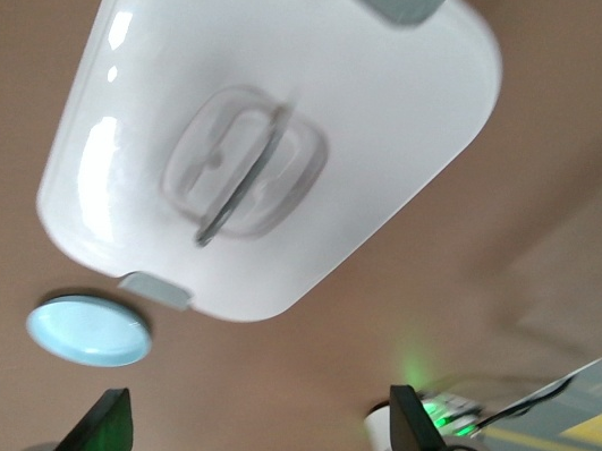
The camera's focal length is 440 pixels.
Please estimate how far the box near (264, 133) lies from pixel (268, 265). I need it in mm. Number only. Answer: 132
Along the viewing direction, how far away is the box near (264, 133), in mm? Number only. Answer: 297
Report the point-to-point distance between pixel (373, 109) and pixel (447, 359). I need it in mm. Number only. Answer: 629
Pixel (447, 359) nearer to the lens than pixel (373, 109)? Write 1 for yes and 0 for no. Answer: 0
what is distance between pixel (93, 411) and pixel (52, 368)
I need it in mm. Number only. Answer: 820
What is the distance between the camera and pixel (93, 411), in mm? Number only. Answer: 129
